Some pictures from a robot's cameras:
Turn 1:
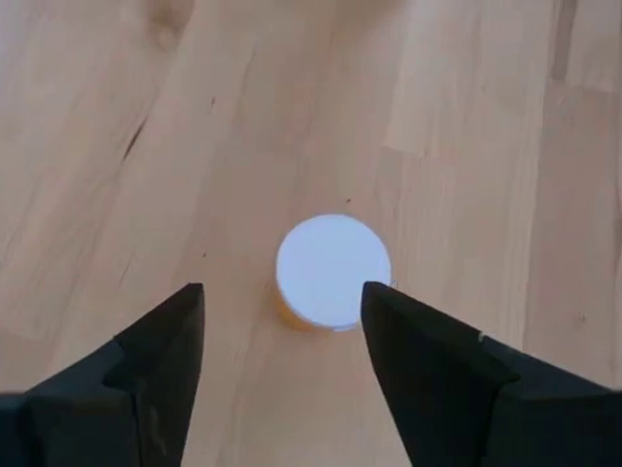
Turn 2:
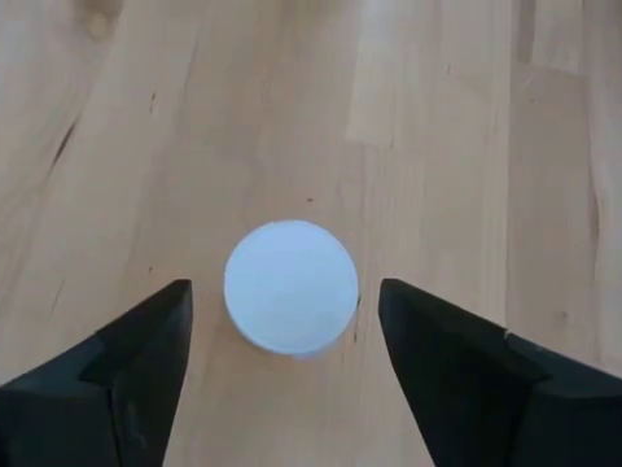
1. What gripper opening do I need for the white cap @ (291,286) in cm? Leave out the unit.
4.4
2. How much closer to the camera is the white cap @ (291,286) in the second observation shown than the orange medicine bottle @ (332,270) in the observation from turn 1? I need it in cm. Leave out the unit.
2.5
